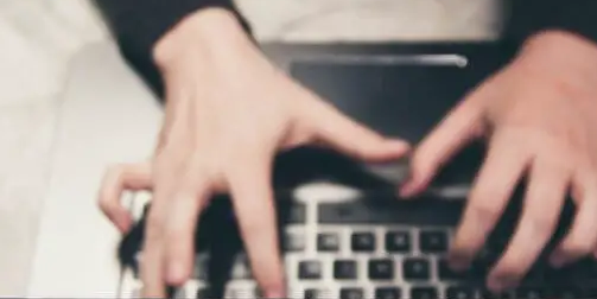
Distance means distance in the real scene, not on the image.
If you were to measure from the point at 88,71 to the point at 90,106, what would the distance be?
0.08 ft

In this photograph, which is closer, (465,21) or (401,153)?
(401,153)

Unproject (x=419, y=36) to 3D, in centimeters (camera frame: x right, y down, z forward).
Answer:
(7, -7, 57)

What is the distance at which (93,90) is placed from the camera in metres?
0.56

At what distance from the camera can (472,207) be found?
461 mm

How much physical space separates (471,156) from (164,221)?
6.3 inches

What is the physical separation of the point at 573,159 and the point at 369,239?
110mm

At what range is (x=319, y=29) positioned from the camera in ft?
1.90

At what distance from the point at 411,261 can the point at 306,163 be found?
8cm

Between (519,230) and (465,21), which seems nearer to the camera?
(519,230)

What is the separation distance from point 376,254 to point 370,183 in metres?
0.04

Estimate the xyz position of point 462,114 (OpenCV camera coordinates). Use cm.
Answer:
(8, -2, 50)

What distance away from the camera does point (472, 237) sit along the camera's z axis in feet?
1.48

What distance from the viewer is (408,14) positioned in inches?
22.7

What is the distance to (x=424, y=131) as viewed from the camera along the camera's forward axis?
20.5 inches

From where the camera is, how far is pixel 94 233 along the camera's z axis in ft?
1.64

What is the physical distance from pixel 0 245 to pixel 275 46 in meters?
0.18

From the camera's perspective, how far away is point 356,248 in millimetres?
469

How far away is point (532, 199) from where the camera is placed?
47cm

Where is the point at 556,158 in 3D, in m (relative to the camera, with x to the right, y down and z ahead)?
(0.13, 0.00, 0.48)

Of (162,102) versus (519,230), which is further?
(162,102)
